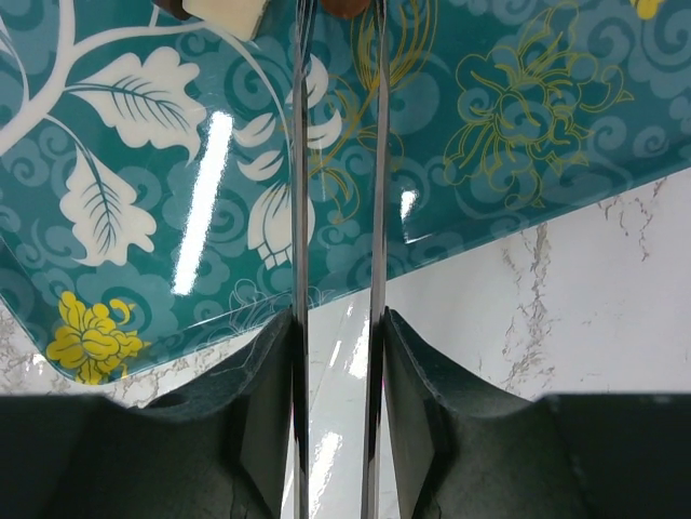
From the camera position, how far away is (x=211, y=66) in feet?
0.574

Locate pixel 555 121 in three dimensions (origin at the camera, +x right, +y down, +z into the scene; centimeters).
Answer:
(9.0, -5.9, 17.8)

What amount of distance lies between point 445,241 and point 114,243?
15.8 cm

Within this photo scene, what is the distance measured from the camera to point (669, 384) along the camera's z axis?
224mm

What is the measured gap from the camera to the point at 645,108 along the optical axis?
175 millimetres

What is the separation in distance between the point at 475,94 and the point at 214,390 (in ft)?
0.512

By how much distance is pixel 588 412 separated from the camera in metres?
0.033

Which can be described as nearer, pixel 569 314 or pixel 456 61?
pixel 456 61

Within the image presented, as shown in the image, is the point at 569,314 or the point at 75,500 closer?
the point at 75,500

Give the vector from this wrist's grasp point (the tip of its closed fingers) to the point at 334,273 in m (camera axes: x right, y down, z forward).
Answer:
(-0.003, -0.015, 0.057)

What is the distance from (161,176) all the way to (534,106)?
0.166m

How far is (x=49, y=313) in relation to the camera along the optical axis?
8.53 inches

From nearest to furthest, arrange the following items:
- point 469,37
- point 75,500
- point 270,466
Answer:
1. point 75,500
2. point 270,466
3. point 469,37

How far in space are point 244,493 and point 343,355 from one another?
15.8 centimetres

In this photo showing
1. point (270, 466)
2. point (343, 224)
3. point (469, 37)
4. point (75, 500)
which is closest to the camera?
point (75, 500)

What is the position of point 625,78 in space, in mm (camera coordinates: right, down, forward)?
(116, -75, 171)

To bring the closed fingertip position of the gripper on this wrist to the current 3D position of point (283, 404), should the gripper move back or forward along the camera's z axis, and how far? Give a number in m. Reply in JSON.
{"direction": "back", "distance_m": 0.040}

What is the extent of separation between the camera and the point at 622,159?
0.599ft

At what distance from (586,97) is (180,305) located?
0.687ft

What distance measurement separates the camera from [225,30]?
17.0cm

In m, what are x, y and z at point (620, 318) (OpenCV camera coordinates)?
(0.140, 0.029, 0.212)

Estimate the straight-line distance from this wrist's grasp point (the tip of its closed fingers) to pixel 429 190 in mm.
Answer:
78

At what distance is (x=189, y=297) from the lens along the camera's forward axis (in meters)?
0.213

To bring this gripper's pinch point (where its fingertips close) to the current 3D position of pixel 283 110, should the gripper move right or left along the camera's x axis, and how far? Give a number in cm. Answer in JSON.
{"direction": "left", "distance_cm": 2.4}

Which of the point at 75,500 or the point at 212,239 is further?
the point at 212,239

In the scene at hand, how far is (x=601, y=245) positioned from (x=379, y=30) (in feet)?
0.465

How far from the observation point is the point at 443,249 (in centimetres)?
18.8
